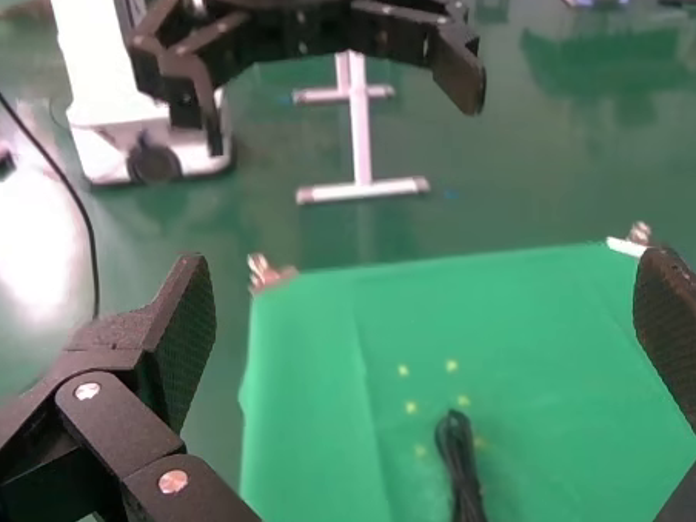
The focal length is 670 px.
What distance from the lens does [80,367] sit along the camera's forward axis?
0.361ft

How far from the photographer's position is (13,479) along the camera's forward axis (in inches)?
3.65

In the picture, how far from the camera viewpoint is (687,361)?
0.407ft

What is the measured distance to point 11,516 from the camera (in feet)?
0.31

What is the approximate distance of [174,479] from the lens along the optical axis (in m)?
0.09

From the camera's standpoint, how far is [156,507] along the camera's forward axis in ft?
0.27

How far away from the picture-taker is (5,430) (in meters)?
0.10

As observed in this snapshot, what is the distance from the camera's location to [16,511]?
9.5 centimetres
